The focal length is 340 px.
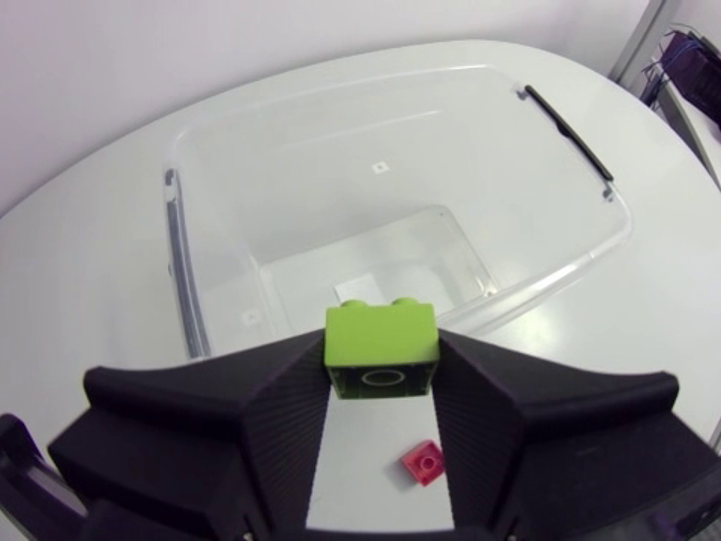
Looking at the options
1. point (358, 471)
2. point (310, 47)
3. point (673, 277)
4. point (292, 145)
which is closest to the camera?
point (292, 145)

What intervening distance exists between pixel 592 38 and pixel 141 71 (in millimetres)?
1253

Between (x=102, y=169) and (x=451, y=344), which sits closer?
(x=451, y=344)

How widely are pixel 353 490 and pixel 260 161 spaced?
28.6 centimetres

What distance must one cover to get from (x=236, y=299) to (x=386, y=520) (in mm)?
243

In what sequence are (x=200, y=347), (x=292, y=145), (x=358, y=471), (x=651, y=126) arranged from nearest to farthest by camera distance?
(x=200, y=347), (x=292, y=145), (x=358, y=471), (x=651, y=126)

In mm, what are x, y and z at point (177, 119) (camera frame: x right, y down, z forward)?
(-291, -230, 442)

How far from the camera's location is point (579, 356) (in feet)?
1.033

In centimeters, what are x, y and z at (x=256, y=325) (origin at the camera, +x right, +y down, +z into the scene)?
(-10.2, 5.4, 32.0)

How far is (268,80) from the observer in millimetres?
484

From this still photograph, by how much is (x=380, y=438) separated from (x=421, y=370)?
0.730 ft

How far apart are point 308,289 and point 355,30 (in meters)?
0.464

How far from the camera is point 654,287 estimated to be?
0.354 metres

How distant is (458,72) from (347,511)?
38.9cm

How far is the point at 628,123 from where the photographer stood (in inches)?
20.36

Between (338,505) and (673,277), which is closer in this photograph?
(338,505)

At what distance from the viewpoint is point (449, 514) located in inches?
9.80

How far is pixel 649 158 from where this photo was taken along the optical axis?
0.475 m

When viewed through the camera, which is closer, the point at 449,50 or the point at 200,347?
the point at 200,347

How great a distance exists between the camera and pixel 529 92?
0.223 metres

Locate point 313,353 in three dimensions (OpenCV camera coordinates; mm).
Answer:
(-12, 21, 83)

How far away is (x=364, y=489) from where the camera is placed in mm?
261

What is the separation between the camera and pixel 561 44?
2.371 feet
